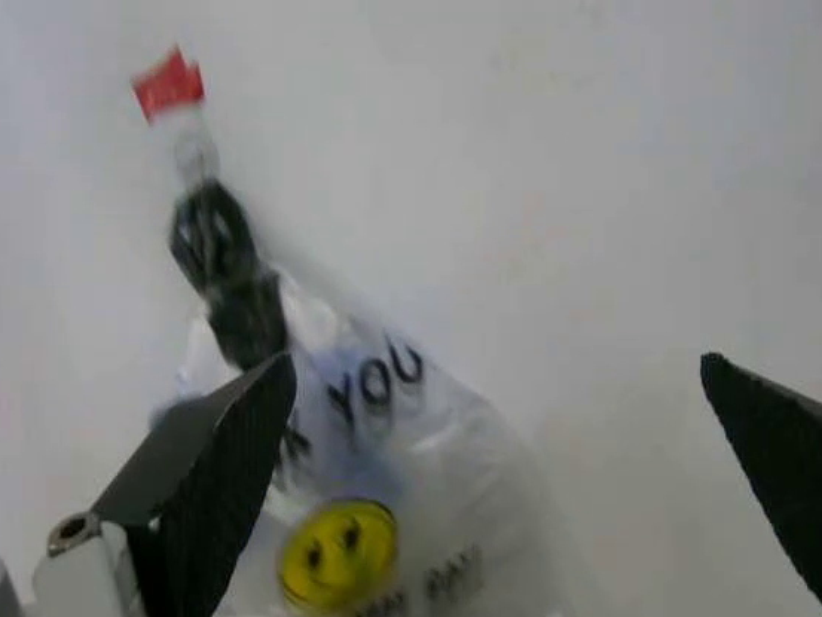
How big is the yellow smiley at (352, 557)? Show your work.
Real size ~ 9.6 cm
Edge pixels: (281, 557), (394, 557)
Apparent size = 394 - 281 = 113 px
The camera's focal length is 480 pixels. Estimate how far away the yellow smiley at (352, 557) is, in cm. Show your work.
Depth = focal length * real size / apparent size = 480 * 9.6 / 113 = 40.8 cm
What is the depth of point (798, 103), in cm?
32.6
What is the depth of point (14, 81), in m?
0.40
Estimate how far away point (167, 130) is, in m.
0.40
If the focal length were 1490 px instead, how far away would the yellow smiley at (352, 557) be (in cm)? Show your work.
Depth = focal length * real size / apparent size = 1490 * 9.6 / 113 = 126.6 cm
